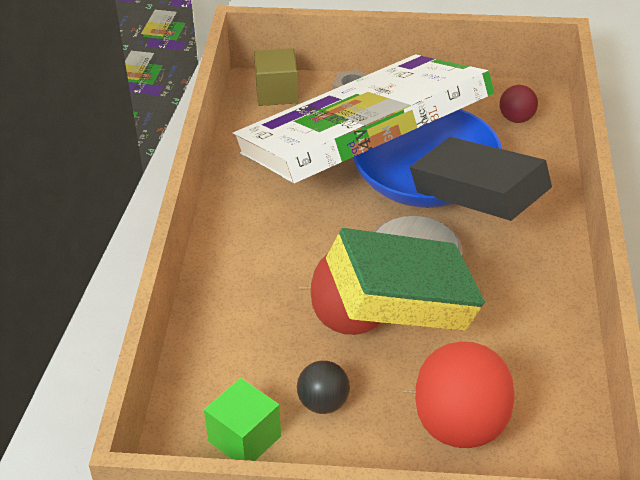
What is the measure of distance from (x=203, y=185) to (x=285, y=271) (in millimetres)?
148

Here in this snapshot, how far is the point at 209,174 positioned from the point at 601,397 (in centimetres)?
44.6

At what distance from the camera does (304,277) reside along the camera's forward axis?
3.328ft

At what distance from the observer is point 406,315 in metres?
0.870

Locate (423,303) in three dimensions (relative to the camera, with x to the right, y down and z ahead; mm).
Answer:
(80, 49, 866)

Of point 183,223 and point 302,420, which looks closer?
point 302,420

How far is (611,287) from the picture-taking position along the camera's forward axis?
0.925m

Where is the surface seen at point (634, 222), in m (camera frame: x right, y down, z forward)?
(0.301, -0.017, 1.066)

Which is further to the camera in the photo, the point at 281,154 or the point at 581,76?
the point at 581,76

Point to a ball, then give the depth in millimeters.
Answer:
(518, 103), 1146 millimeters

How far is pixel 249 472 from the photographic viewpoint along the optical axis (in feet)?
2.549

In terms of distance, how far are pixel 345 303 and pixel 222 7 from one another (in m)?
0.478

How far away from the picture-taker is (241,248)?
1.043 m

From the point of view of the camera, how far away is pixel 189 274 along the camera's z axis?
3.343ft

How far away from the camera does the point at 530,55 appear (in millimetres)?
1211

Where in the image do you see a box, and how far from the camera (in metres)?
(481, 177), 0.976 metres

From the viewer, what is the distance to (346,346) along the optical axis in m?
0.954

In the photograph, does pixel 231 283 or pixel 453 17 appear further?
pixel 453 17

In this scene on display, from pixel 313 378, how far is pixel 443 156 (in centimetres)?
26.7
